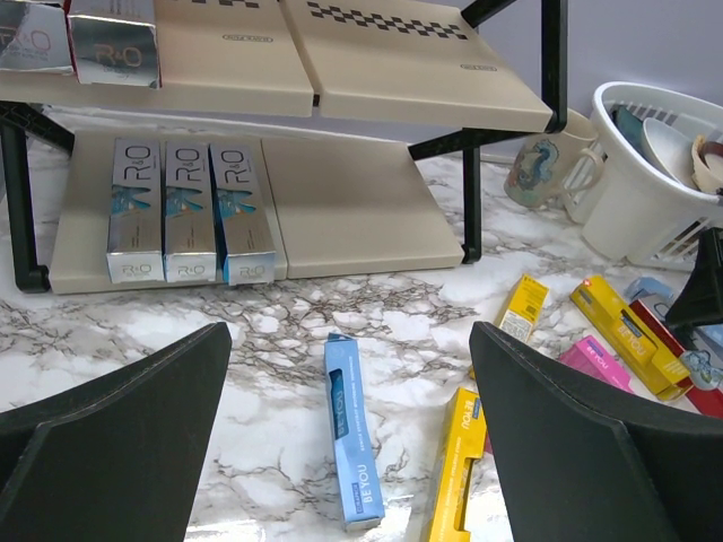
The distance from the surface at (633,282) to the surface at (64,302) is 0.722 m.
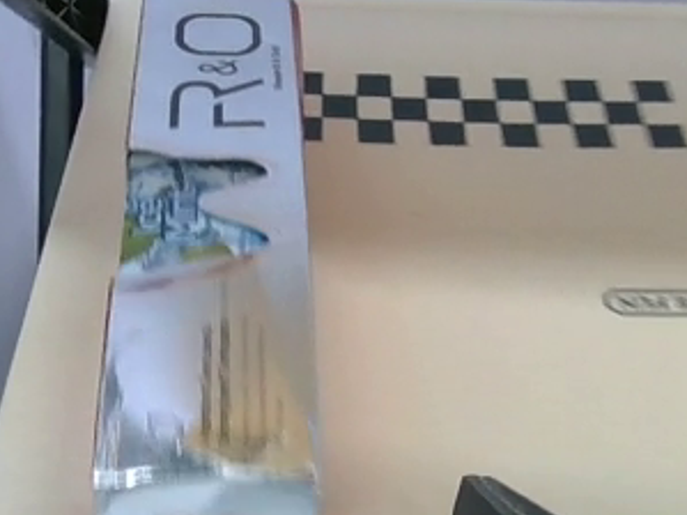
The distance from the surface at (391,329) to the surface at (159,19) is 0.119 m.
